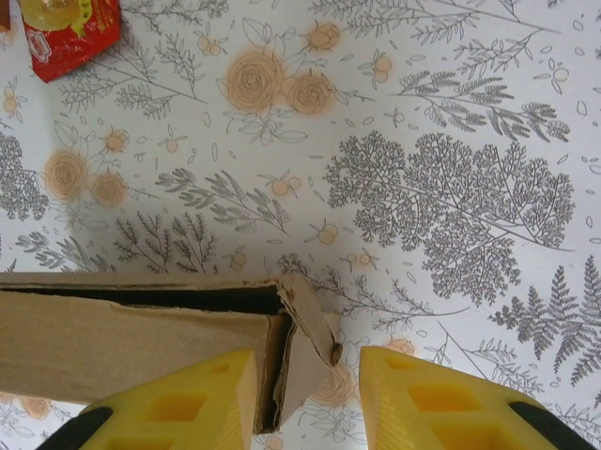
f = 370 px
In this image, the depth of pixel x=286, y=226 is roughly 26 centimetres.
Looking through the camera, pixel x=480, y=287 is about 24 centimetres away.
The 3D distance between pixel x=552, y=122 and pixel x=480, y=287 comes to 11 centimetres.
